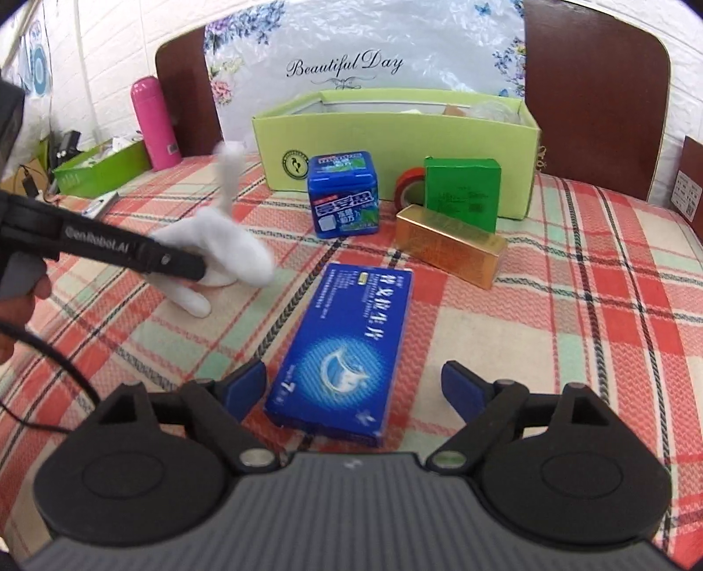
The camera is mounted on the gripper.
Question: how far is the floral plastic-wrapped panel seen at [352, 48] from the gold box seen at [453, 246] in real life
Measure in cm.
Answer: around 32.2 cm

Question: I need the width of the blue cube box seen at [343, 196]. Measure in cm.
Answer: around 5.3 cm

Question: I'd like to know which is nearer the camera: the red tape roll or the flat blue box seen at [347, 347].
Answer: the flat blue box

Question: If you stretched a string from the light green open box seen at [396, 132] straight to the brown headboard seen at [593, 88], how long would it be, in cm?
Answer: around 27.9 cm

